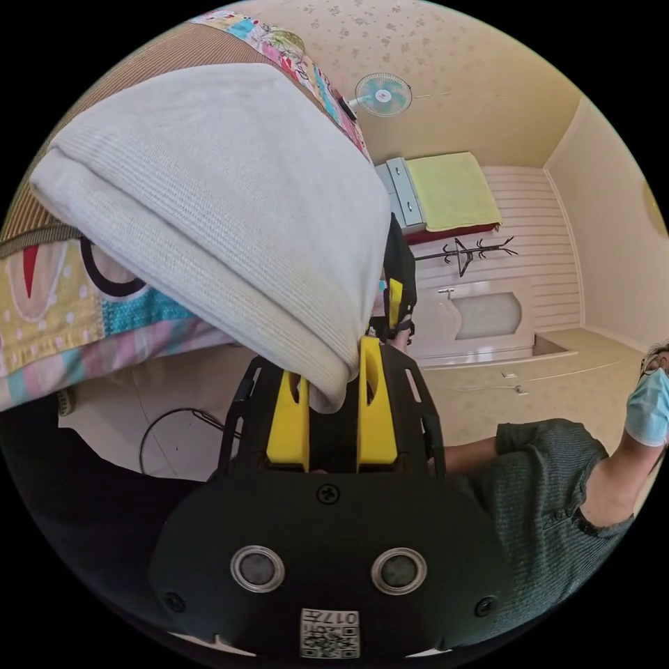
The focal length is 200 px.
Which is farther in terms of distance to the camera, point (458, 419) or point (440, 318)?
point (440, 318)

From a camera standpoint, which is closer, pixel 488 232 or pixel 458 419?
pixel 458 419

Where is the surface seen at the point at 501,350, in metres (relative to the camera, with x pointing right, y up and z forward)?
(2.122, -0.107, 2.027)

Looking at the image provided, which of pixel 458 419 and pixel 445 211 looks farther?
pixel 445 211

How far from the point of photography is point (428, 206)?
5.874 feet

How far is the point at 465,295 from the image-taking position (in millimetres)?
2158

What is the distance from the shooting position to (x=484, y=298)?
206.9cm

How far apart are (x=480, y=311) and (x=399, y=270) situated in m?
2.077

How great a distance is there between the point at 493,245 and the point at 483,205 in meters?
0.503

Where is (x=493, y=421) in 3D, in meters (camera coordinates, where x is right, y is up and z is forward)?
(0.840, -0.428, 0.808)

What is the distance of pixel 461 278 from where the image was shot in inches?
83.74

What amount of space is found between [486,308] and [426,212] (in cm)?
140.5

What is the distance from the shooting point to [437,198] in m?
1.729

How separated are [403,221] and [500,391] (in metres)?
1.889

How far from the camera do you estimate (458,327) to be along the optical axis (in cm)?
229.3

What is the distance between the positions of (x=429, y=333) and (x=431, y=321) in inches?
6.30

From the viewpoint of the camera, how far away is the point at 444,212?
1.751 m

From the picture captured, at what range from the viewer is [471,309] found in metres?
2.183

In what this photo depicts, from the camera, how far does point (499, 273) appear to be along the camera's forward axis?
1.890 m

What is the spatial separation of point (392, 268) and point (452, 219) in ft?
5.842

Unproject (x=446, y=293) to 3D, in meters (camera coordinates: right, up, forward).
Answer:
(1.395, 0.622, 2.266)
